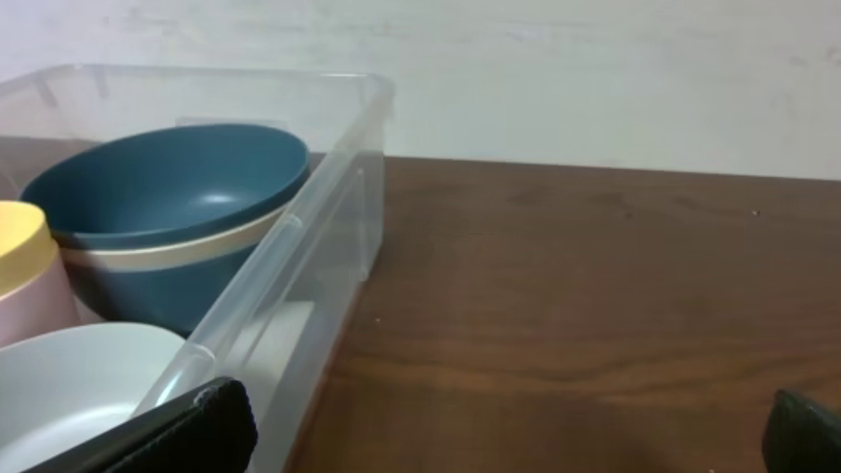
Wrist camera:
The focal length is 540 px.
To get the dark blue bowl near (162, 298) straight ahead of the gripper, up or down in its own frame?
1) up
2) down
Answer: 2
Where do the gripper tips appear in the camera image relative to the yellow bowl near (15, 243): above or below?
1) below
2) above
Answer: 1
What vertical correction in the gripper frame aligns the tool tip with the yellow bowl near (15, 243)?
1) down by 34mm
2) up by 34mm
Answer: 1
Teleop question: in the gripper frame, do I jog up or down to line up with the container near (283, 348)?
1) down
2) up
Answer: 1
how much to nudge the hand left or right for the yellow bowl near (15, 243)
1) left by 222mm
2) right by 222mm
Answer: 1
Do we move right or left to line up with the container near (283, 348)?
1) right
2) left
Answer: 2
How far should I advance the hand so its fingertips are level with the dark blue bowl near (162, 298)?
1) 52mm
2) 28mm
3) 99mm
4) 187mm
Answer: 4
